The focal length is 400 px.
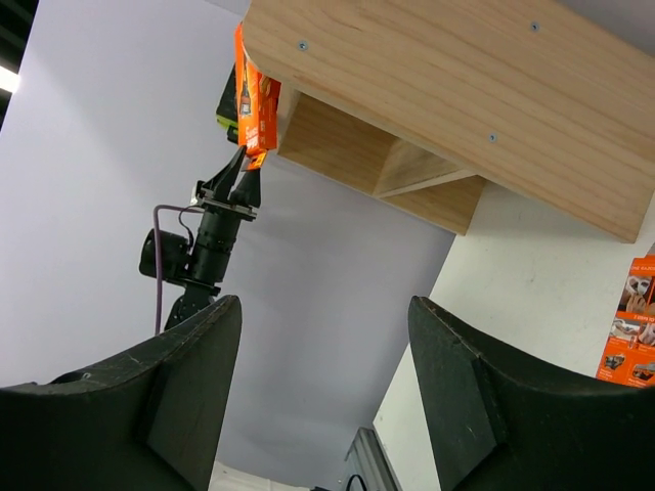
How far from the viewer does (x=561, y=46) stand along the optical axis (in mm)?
425

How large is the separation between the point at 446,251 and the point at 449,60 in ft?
1.849

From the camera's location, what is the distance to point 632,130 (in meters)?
0.442

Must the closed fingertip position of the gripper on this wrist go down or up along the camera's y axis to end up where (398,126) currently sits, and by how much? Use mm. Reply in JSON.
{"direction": "up", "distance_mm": 135}

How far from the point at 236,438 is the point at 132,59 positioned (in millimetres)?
824

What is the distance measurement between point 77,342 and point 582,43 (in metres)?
0.983

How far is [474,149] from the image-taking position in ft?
1.347

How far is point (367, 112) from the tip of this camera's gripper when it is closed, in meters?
0.288

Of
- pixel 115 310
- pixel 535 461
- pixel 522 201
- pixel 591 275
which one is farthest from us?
pixel 115 310

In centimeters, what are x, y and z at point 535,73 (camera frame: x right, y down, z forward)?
(22.2, -18.0, 42.1)

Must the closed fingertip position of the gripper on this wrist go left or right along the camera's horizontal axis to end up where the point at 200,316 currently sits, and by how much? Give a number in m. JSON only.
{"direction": "left", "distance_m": 0.033}

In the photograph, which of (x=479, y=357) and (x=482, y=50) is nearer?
(x=479, y=357)

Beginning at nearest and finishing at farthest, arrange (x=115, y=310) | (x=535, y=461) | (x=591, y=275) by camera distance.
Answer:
(x=535, y=461) < (x=591, y=275) < (x=115, y=310)

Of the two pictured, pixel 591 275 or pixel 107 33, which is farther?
pixel 107 33

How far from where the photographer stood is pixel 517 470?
0.066 m

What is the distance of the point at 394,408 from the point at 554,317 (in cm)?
42.2

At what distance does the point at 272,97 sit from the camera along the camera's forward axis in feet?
1.649

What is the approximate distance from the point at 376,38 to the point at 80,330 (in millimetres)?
803

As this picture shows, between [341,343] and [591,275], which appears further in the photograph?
[341,343]

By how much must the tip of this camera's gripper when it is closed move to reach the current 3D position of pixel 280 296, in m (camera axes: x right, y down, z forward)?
(-0.093, 0.094, 0.723)

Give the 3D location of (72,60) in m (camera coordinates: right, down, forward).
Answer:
(-0.481, -0.348, 0.756)

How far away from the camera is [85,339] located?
2.725ft

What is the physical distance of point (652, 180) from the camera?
1.469ft

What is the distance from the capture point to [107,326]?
83.3 centimetres

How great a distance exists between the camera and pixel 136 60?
2.528 ft

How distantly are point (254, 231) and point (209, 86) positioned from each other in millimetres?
302

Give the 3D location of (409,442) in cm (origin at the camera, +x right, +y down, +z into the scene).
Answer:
(15.3, 35.9, 72.5)
